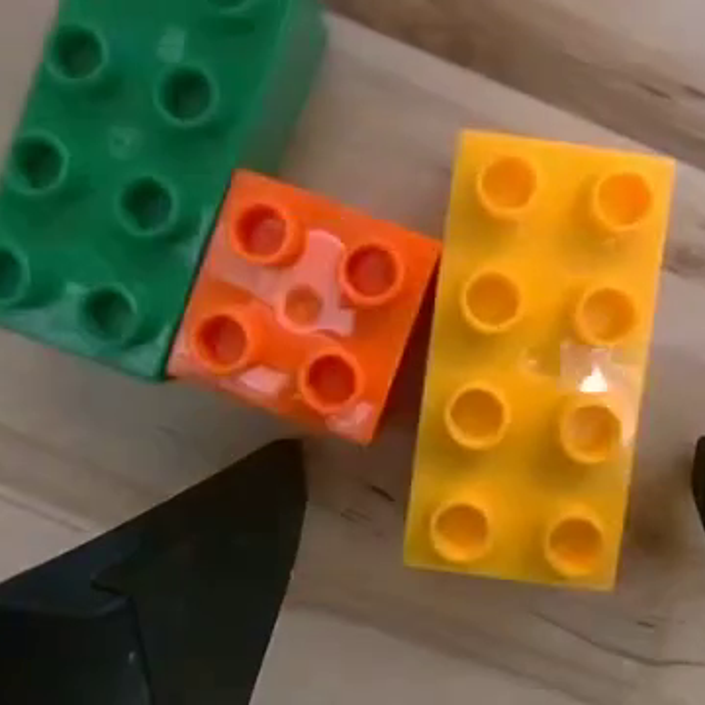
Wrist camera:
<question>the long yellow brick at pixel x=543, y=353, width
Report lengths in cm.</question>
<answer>3.0 centimeters, roughly.</answer>
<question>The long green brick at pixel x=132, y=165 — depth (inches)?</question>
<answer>I'd say 3.5 inches.</answer>
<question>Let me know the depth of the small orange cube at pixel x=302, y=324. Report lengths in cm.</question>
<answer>8.8 centimeters, roughly.</answer>
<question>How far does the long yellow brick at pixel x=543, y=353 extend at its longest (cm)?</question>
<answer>I'd put the long yellow brick at pixel x=543, y=353 at 6.0 centimeters.</answer>
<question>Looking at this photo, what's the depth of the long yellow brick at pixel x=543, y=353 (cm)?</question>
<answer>I'd estimate 8.7 centimeters.</answer>
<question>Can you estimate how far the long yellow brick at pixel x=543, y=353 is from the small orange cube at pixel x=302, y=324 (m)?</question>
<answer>Somewhere around 0.033 meters.</answer>
